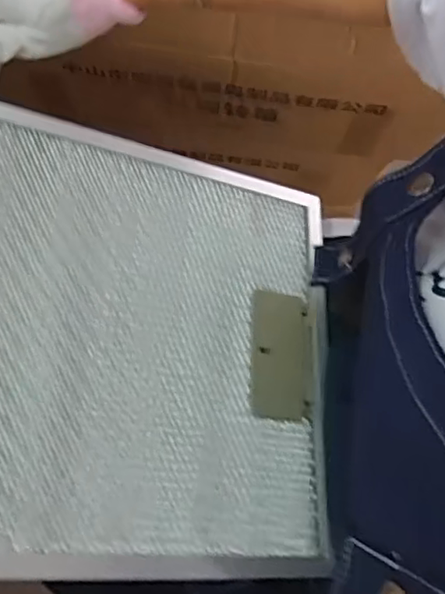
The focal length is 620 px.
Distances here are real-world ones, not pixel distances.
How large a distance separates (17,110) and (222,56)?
28.7 centimetres

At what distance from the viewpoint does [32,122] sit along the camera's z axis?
0.388m

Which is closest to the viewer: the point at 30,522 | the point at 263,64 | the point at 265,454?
the point at 30,522

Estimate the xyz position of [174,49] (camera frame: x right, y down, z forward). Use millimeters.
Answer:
(-49, -254, 598)

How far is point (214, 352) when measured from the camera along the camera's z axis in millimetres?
436

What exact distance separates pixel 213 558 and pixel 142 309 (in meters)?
0.147

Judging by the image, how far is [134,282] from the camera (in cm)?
41.6

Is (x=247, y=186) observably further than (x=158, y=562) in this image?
Yes

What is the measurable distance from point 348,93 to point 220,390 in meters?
0.373

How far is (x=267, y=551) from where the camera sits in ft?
1.375

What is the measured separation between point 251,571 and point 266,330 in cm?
14.4

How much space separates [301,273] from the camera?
48.2 centimetres

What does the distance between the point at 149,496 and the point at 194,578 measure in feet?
0.159

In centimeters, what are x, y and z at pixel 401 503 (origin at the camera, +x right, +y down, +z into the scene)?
(6.8, 7.7, 27.2)

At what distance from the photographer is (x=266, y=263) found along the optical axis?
0.469 metres

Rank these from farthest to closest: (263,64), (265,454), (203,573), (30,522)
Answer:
1. (263,64)
2. (265,454)
3. (203,573)
4. (30,522)

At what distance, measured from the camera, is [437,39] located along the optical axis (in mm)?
343

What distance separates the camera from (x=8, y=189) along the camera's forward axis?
1.250 feet

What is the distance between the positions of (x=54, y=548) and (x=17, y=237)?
0.172 metres

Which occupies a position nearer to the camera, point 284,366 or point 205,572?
point 205,572

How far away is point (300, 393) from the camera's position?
460mm

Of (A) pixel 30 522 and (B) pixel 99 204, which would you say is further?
(B) pixel 99 204

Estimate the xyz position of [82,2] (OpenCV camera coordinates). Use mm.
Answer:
(-87, -183, 354)
